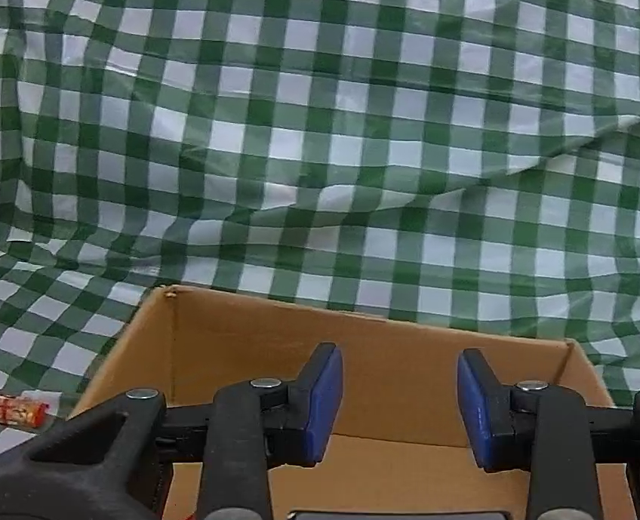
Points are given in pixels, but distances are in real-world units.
What is the Euclidean distance between the spot at (x=384, y=414) and the spot at (x=534, y=111)? Round it. Answer: 37 cm.
What is the Euclidean distance between the spot at (x=175, y=126) and the spot at (x=232, y=199)? Round it. Answer: 10 cm.
What is the Euclidean distance between the spot at (x=488, y=72) and the spot at (x=558, y=231)? Round it. Answer: 19 cm.
